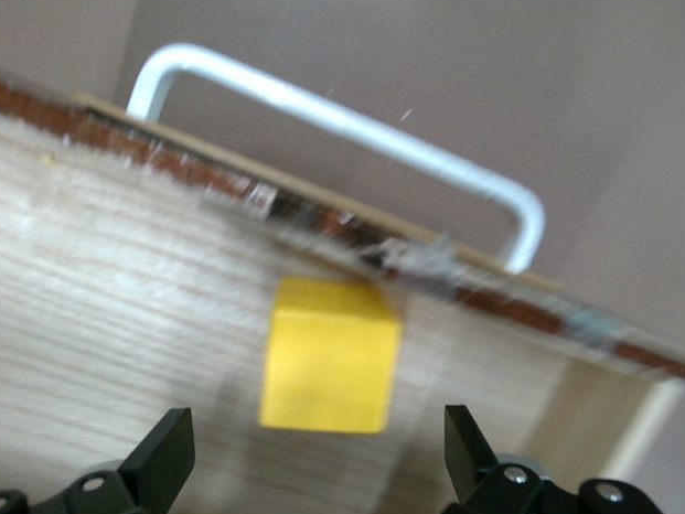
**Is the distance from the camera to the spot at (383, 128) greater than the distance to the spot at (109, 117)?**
Yes.

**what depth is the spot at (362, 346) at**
Looks like 0.143 m.

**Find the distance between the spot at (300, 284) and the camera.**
Roughly 0.182 m.

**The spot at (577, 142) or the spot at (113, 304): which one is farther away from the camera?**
The spot at (577, 142) is further away.

